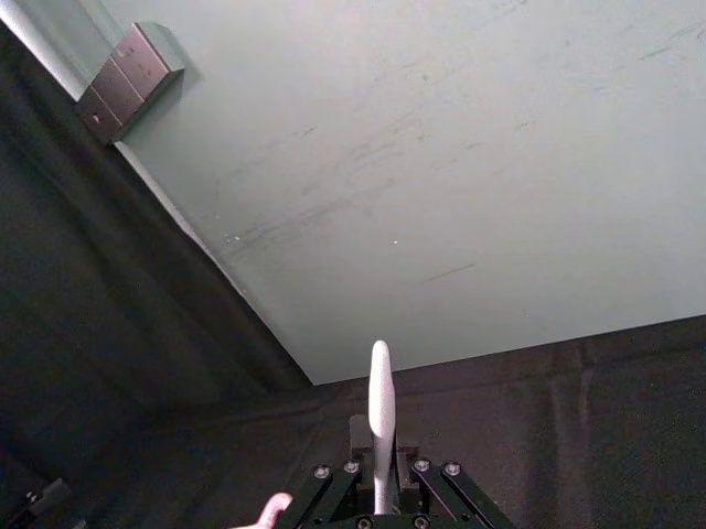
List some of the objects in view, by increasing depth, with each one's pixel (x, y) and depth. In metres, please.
1. black curtain: [608, 431], 0.296 m
2. black curtain: [111, 316], 0.887 m

